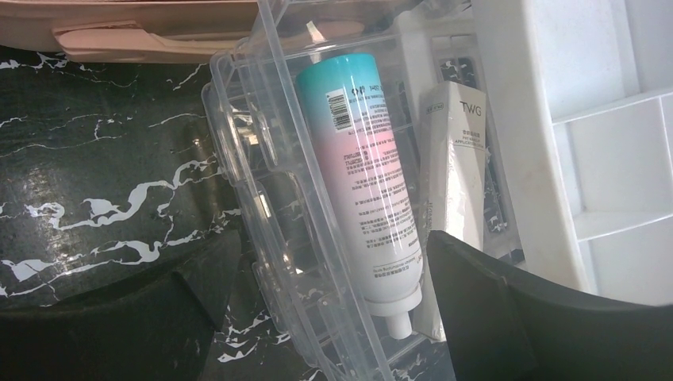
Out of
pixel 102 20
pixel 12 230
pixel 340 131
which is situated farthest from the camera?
pixel 12 230

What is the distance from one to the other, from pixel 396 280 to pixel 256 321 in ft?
0.643

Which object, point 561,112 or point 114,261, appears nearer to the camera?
point 561,112

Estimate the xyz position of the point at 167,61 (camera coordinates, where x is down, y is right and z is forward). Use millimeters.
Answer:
(-96, -123, 248)

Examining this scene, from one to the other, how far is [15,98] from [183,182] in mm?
128

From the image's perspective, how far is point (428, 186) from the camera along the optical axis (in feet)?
0.730

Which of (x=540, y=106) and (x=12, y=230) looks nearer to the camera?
(x=540, y=106)

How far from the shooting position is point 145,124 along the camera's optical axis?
287 millimetres

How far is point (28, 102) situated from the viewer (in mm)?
252

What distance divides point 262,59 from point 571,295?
0.466ft

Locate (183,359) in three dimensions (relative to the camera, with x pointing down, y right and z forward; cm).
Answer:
(4.7, -4.3, 9.6)

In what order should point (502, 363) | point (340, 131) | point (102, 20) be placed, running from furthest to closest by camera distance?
point (102, 20)
point (340, 131)
point (502, 363)

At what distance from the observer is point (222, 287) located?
12.9cm

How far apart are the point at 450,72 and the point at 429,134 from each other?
0.151ft

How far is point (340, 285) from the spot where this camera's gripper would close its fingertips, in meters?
0.037

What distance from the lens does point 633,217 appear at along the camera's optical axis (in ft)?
0.609

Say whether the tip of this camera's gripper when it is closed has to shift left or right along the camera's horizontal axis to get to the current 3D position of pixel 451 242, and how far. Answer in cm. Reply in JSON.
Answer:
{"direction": "right", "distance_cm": 4.3}

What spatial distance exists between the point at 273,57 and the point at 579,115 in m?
0.176

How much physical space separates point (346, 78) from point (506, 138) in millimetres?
94

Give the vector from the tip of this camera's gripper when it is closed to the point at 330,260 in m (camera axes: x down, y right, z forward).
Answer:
(0.014, -0.001, 0.021)

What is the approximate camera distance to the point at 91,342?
60 mm

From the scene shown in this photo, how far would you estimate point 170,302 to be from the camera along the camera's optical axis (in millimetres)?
88

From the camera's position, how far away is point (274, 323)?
33.1cm

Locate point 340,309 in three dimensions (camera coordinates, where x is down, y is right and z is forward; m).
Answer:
(0.061, 0.001, 0.180)

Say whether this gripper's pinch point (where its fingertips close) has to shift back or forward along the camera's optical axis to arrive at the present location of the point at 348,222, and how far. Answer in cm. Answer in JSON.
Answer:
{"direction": "forward", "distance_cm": 2.5}

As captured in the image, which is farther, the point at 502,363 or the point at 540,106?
the point at 540,106

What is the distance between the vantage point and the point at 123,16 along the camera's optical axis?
0.661 ft
